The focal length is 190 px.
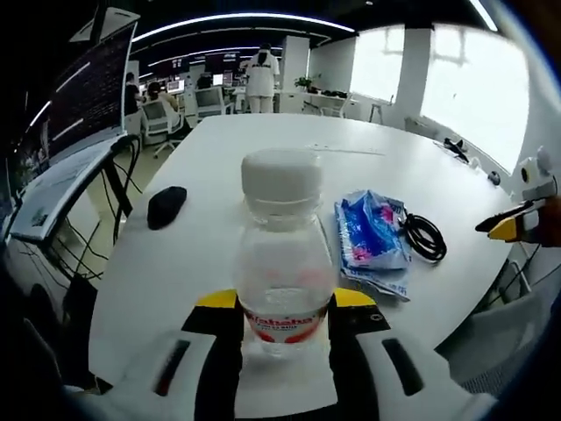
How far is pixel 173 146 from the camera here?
2312 mm

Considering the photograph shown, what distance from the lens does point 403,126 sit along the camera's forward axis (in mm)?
1456

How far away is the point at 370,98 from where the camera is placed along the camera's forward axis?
3.134m

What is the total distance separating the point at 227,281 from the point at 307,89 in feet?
12.829

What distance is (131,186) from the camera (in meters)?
1.630

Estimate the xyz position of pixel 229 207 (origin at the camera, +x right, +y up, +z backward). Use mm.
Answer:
(-101, 3, -314)

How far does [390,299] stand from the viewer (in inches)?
7.62

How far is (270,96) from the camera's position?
2.513 metres

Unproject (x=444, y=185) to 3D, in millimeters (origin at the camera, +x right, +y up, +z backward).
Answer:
(574, 86, -485)

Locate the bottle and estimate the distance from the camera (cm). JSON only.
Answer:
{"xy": [283, 254], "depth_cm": 6.5}

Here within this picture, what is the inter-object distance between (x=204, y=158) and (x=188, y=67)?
10.904 feet

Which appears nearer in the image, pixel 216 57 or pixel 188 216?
pixel 188 216

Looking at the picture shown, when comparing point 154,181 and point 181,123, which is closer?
point 154,181

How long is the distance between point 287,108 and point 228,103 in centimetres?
106.7

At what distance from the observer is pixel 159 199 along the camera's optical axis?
0.270 meters

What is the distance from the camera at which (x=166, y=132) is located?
6.706 ft

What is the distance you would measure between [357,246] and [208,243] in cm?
21.1

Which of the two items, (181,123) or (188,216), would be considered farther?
(181,123)
